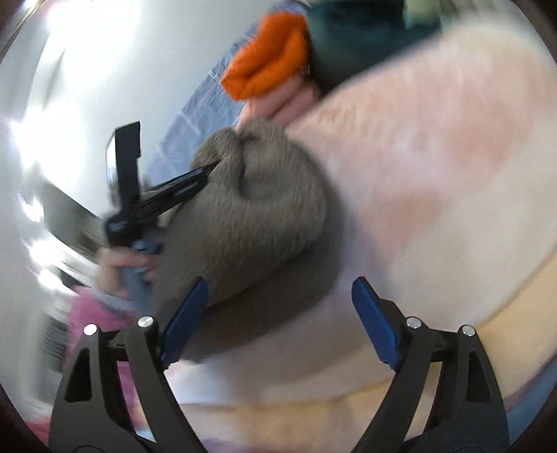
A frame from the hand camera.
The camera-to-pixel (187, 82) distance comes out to forty-two inches.
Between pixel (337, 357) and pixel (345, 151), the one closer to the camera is pixel (337, 357).
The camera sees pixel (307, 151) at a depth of twelve inches.
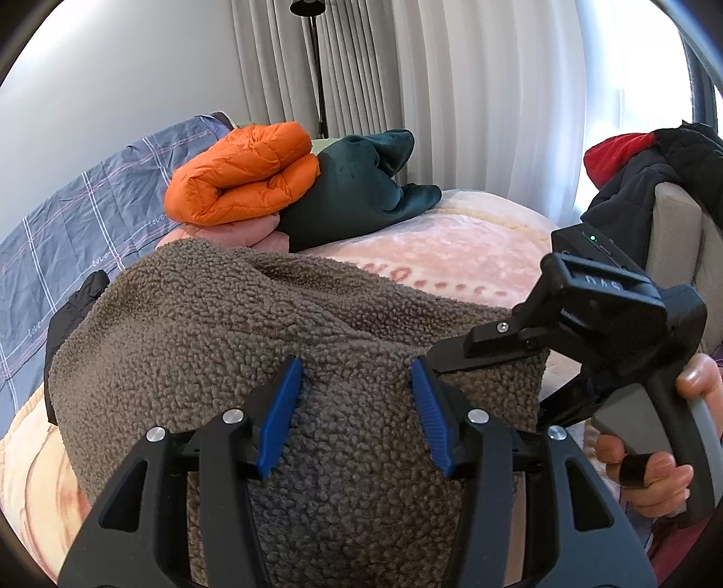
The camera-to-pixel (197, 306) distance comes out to five inches.
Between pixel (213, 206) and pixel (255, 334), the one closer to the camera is pixel (255, 334).
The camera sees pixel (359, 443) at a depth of four inches.
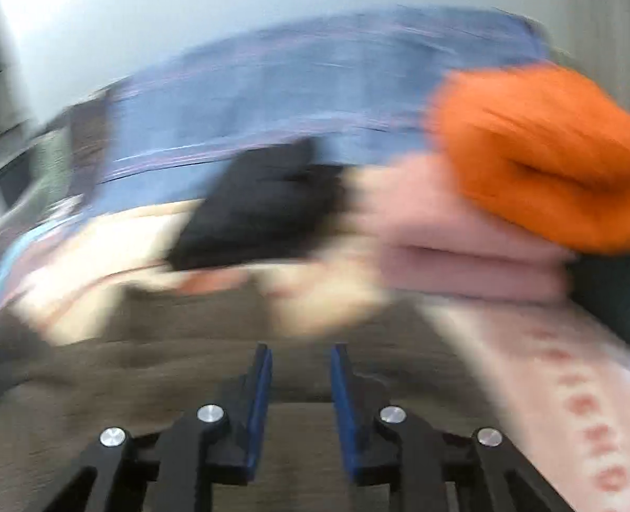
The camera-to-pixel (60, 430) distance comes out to six inches.
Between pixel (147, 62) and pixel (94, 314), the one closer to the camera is pixel (94, 314).
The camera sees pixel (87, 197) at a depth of forty inches.
